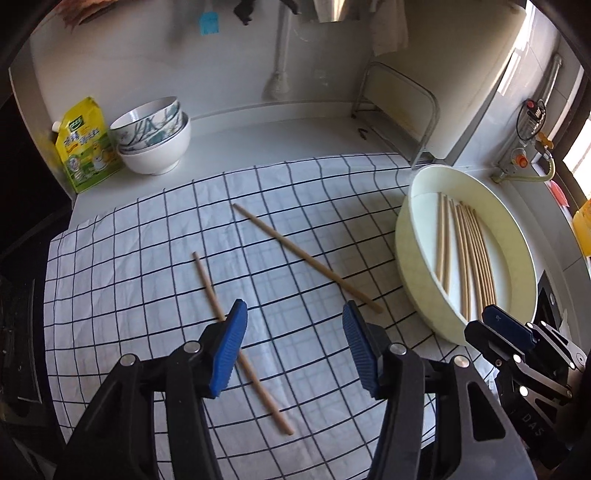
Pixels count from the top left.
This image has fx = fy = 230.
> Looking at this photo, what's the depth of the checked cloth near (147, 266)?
approx. 0.251m
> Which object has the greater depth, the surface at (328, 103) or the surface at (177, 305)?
the surface at (328, 103)
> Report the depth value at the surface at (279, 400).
approx. 0.195m
